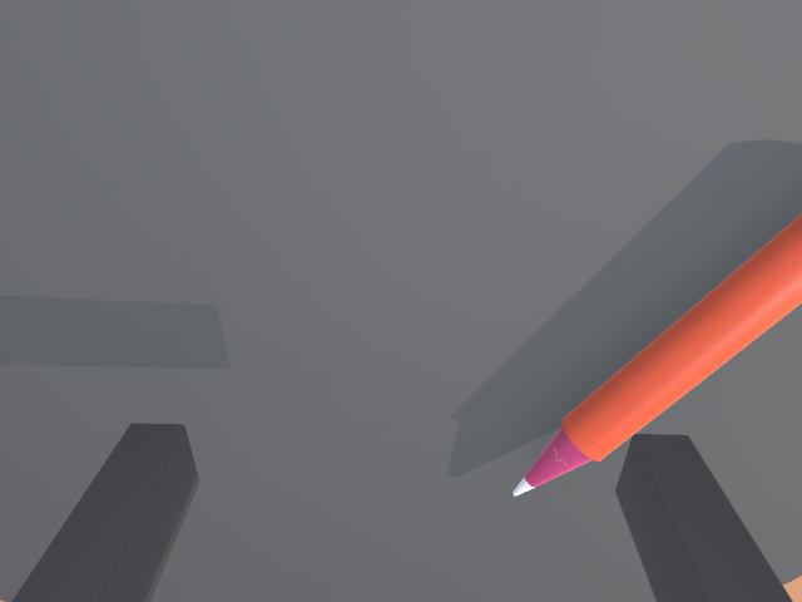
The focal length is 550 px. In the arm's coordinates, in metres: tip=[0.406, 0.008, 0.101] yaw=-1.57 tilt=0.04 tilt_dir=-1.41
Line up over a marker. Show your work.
Marker: pixel (678, 358)
Going straight down, the gripper lands at: (402, 351)
Error right in the picture ≈ 0.054 m
Error up in the picture ≈ 0.006 m
Picture right, in the arm's axes = (cos(yaw), sin(yaw)) = (cos(-1.57), sin(-1.57)) = (0.001, -1.000)
Picture up, in the arm's axes = (-sin(yaw), cos(yaw)) = (1.000, 0.001)
Move = error right × picture right + error up × picture up = 0.054 × (0.001, -1.000) + 0.006 × (1.000, 0.001) = (0.006, -0.054) m
Target = tip + move = (0.406, 0.008) + (0.006, -0.054) = (0.412, -0.046) m
Distance to move = √(0.006² + (-0.054)²) = 0.054 m
Lined up before the move (within 0.02 m)? 0.054 ≥ 0.02, so no
